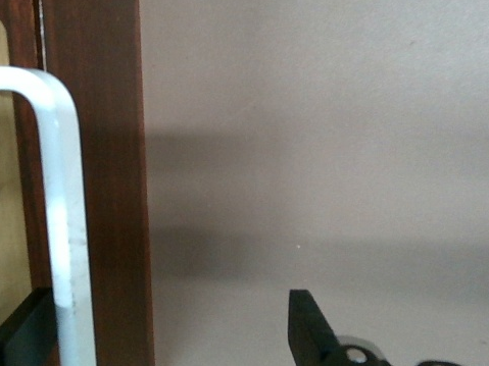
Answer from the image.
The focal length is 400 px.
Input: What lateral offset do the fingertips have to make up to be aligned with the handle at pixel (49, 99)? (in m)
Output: left: 0.034
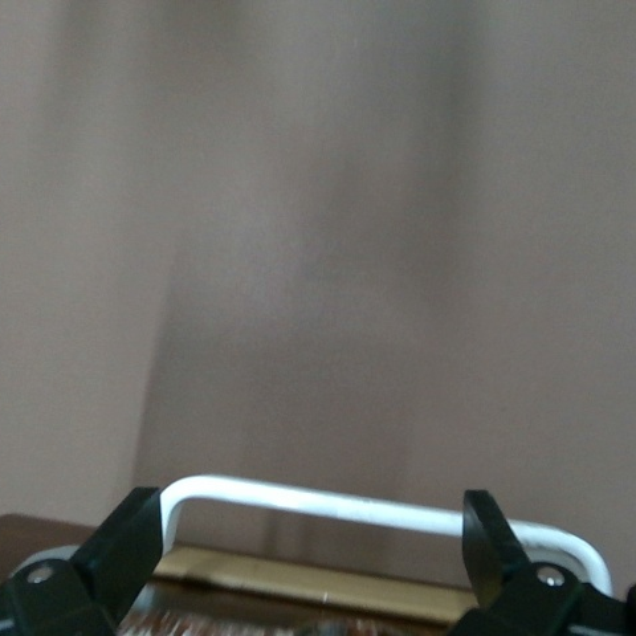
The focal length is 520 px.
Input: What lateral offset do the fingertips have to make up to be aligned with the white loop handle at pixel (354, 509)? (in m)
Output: right: 0.015
